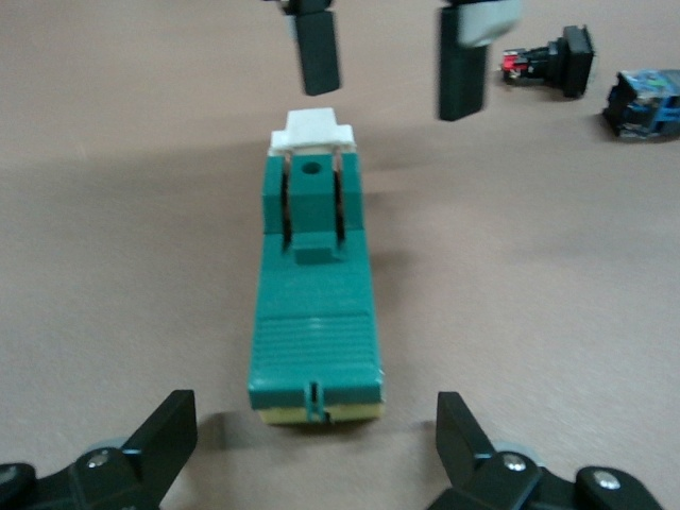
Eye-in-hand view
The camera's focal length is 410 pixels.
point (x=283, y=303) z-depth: 15.1 centimetres
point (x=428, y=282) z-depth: 19.3 centimetres
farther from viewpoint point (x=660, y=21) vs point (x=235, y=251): Point (x=660, y=21)
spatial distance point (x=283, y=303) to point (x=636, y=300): 15.7 centimetres
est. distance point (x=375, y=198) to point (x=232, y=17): 33.4 centimetres
